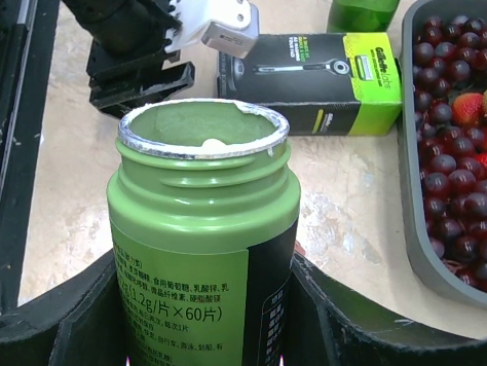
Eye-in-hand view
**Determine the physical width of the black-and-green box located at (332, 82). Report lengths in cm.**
10.6 centimetres

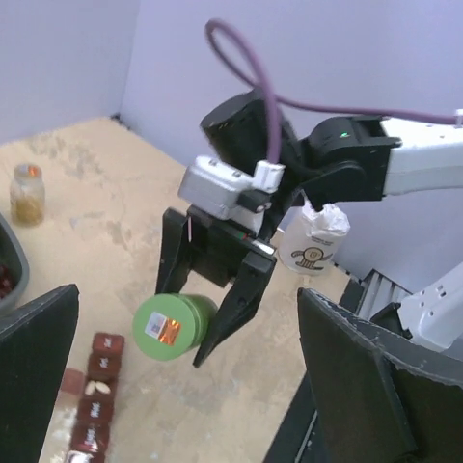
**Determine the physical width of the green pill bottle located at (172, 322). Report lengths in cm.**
6.1 centimetres

